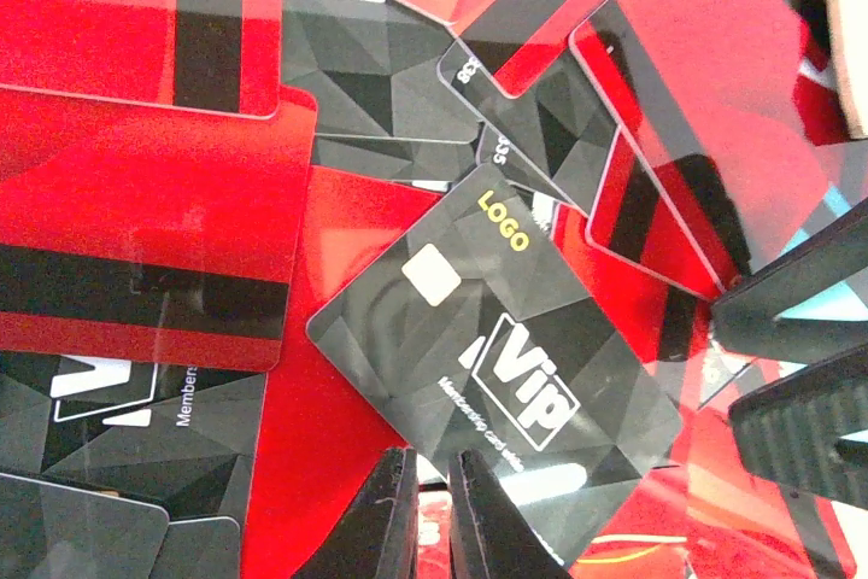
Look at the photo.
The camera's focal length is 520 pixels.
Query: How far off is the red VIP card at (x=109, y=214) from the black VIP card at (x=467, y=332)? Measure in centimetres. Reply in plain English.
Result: The distance from the black VIP card at (x=467, y=332) to the red VIP card at (x=109, y=214) is 7.2 centimetres.
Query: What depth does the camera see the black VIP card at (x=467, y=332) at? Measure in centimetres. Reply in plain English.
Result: From the viewpoint of this photo, the black VIP card at (x=467, y=332) is 11.4 centimetres away.
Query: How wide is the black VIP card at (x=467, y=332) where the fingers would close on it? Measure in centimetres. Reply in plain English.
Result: The width across the black VIP card at (x=467, y=332) works out to 5.3 centimetres.
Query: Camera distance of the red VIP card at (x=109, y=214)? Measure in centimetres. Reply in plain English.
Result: The red VIP card at (x=109, y=214) appears at a camera distance of 8.9 centimetres.
